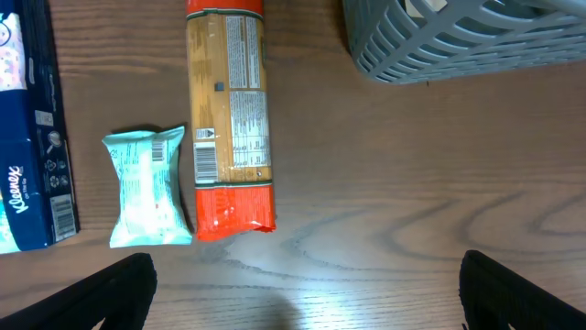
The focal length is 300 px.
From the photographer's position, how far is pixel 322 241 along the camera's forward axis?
0.355 m

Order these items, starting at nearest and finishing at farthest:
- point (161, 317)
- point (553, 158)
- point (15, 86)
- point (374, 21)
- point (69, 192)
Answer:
1. point (374, 21)
2. point (15, 86)
3. point (69, 192)
4. point (161, 317)
5. point (553, 158)

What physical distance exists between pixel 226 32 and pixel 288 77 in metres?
0.083

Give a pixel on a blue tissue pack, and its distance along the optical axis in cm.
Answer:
(27, 137), 28.0 cm

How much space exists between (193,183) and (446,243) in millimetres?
313

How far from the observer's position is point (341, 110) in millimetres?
352

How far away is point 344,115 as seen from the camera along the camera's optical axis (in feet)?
1.155

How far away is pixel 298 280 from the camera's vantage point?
0.354 meters

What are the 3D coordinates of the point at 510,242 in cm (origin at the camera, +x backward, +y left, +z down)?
(-36.9, -27.0, 9.6)

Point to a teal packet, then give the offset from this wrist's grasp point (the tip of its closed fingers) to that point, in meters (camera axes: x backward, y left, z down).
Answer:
(149,187), offset (-0.212, 0.150, -0.011)

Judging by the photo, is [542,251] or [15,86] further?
[542,251]

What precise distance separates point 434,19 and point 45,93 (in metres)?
0.364

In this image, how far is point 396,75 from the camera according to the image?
27.6cm

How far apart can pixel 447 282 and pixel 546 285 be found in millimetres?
131

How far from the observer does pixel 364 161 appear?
355mm

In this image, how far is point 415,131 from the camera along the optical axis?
0.358 m

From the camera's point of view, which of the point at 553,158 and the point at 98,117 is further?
the point at 553,158

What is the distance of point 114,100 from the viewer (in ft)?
1.102

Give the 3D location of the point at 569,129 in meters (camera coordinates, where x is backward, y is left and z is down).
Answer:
(-0.369, -0.344, -0.045)

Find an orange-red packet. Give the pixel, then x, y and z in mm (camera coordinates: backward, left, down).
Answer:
(229, 119), at (-310, 68, -48)
